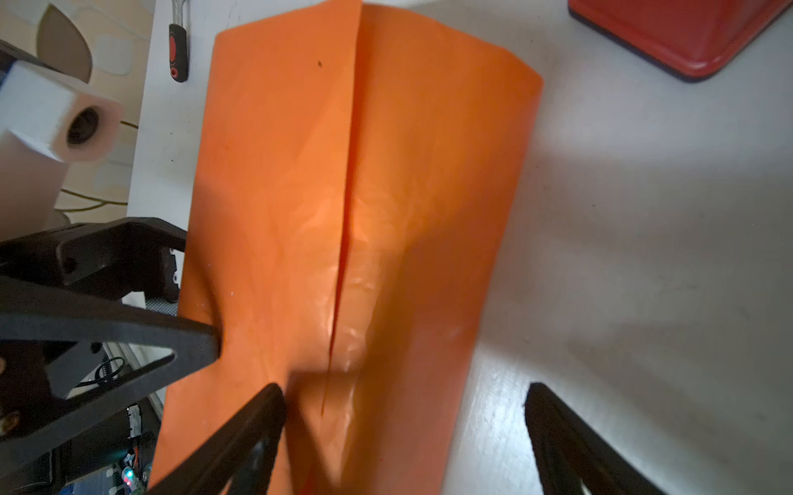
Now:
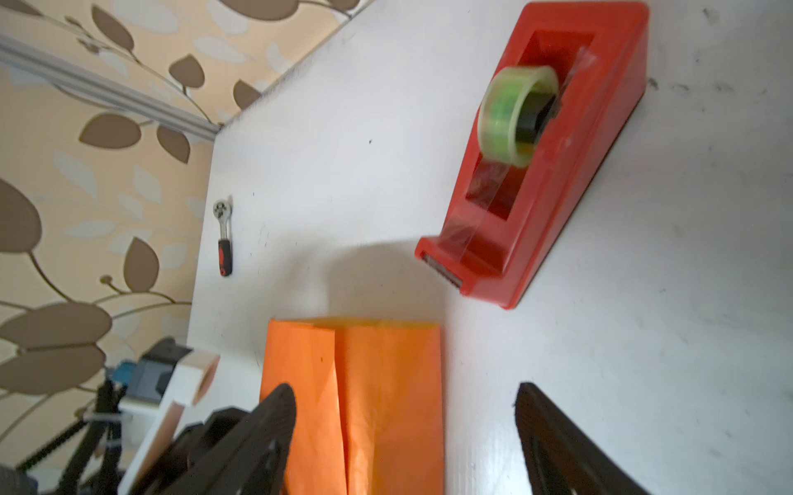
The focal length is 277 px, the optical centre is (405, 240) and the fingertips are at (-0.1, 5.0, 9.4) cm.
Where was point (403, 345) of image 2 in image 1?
[491, 74]
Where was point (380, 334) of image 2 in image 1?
[450, 43]
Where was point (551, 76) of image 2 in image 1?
out of view
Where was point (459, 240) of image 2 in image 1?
out of view
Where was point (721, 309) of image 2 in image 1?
out of view
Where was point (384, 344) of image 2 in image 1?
[455, 63]
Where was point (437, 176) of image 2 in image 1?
out of view
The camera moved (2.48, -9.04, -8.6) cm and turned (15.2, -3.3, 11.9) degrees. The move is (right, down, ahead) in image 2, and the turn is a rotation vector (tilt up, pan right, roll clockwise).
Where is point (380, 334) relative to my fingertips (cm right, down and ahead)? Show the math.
Same point in image 1: (450, 43)
Lens distortion: small
Without the rotation = (450, 43) rotated by (-15.2, 3.3, -11.9) degrees = (430, 131)
Parallax in y = 131 - 334 = -203 px
Pixels from centre = 131 - 240 = -109 px
Depth = (focal length × move down - pixels from centre × move ahead) / parallax = (277 × (-9.04) - (-109) × (-8.6)) / (-203) = (-2504.08 - 937.4) / (-203) = -3441.48 / (-203) = 17.0 cm
Right of the camera ≈ -1.5 cm
Down from the camera ≈ 5.4 cm
Offset = (right, down, depth) - fingertips = (-1.5, 5.4, 17.0) - (-0.1, 5.0, 9.4) = (-1.4, 0.4, 7.6) cm
Would the fingertips close on that exact spot? no
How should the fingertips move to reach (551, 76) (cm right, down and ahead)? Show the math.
Same point in image 1: out of view, so can't triangulate
Depth by eye ≈ 13.5 cm
Right of the camera ≈ 7.1 cm
Down from the camera ≈ -7.5 cm
Offset = (right, down, depth) - fingertips = (7.1, -7.5, 13.5) - (-0.1, 5.0, 9.4) = (7.2, -12.5, 4.1) cm
Would the fingertips close on that exact spot? no
